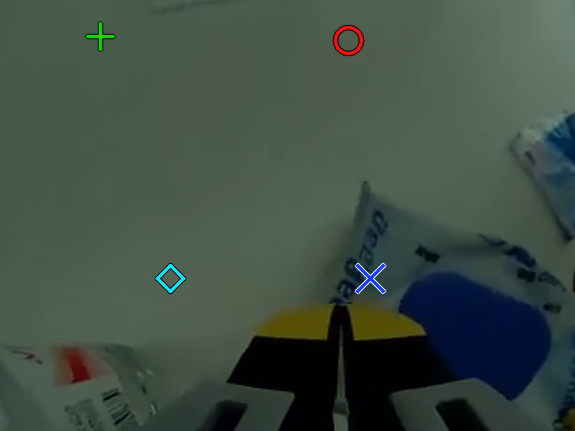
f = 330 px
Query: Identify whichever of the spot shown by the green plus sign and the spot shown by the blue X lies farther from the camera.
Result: the spot shown by the green plus sign
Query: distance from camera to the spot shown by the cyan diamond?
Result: roughly 6.3 inches
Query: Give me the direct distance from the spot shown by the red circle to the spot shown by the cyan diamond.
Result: roughly 8.6 inches
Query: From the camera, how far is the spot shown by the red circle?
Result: roughly 9.1 inches
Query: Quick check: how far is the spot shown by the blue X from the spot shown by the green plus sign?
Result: roughly 10.4 inches
